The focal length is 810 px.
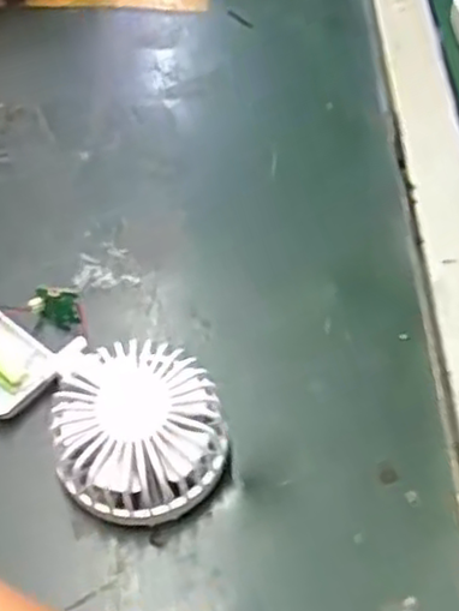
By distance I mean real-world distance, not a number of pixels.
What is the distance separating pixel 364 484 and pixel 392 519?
2.1cm

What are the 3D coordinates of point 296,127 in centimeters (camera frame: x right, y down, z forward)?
(4.5, -12.2, 55.2)

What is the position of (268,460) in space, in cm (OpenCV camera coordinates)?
(1.9, 7.8, 41.6)

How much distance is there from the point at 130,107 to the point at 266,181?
125 mm

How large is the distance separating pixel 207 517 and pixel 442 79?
0.358 meters

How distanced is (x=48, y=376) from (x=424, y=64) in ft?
1.164

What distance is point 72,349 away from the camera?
0.430 metres

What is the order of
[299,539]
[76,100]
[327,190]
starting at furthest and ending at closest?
1. [76,100]
2. [327,190]
3. [299,539]

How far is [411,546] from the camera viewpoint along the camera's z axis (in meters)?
0.394

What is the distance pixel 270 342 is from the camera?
0.456 meters

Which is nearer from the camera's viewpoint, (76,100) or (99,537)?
(99,537)

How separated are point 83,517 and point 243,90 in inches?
12.90

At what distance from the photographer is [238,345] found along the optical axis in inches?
17.95

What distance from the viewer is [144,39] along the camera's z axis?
61.6 cm

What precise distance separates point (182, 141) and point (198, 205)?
6.4 centimetres

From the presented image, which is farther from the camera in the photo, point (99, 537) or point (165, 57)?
point (165, 57)

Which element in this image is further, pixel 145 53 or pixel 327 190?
pixel 145 53

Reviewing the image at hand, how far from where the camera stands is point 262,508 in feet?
1.326

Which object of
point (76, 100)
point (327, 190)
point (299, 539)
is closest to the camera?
point (299, 539)

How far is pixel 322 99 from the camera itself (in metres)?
0.567

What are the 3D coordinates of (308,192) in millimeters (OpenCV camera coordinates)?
(50, -73, 518)

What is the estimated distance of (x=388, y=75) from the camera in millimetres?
580

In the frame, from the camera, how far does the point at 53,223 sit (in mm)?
514
